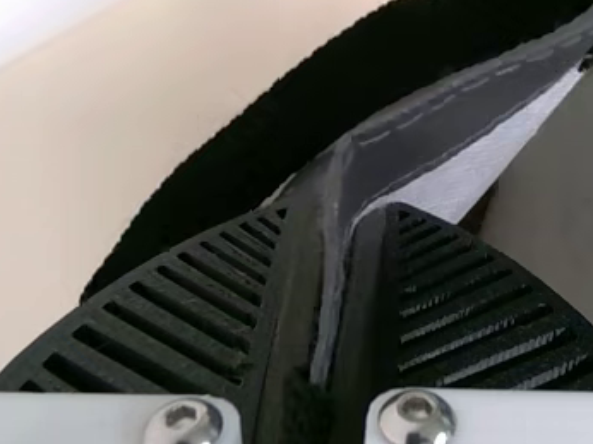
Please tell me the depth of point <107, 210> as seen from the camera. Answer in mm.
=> 460 millimeters.
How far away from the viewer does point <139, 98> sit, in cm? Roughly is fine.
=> 49 centimeters.
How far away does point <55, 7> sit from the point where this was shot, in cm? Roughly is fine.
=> 47 centimeters.
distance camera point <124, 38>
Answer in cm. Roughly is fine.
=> 50 centimeters.
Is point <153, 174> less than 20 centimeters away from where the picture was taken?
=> No.
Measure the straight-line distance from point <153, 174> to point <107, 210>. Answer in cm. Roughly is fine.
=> 4 centimeters.
